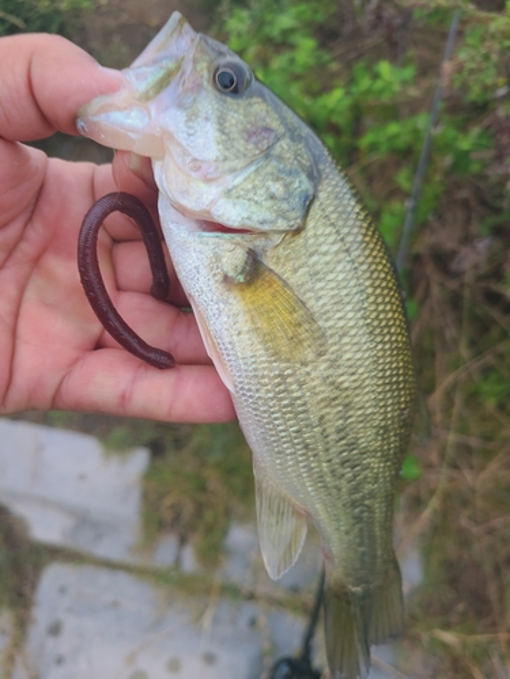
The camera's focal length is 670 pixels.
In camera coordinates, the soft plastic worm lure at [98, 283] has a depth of 0.24m.
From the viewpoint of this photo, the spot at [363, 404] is 0.24m away.
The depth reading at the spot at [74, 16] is 0.27m.
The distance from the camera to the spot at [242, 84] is 0.23m.
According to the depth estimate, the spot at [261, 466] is 0.26m from the camera.
